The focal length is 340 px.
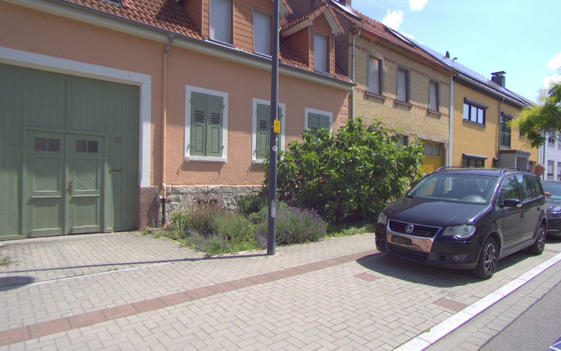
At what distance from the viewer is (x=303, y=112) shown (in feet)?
38.0

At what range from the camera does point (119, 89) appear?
8201 millimetres

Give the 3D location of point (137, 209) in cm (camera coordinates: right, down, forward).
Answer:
(-349, 80, 844)

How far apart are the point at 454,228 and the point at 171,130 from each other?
6797mm

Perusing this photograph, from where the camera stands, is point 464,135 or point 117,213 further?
point 464,135

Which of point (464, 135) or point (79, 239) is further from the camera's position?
point (464, 135)

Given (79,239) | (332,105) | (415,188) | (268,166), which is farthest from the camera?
(332,105)

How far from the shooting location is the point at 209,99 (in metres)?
9.40

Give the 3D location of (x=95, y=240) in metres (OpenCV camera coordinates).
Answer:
(-3.77, 1.27, 7.04)

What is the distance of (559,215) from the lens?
8.06 meters

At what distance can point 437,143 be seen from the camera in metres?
17.7

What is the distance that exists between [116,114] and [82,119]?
737 mm

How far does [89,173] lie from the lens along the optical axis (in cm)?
783

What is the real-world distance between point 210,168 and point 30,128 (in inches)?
160

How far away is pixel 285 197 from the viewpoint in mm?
10605

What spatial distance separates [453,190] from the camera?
7106 millimetres

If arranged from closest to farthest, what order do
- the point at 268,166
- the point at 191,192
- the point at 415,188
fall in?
the point at 415,188, the point at 191,192, the point at 268,166

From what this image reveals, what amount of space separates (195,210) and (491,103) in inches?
833

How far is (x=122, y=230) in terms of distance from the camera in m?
8.23

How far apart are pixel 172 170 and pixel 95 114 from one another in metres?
2.12

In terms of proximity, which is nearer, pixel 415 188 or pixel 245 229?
pixel 415 188

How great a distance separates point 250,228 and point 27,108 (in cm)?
518

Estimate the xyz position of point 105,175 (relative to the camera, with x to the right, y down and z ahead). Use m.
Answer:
(-4.04, 0.01, 7.99)
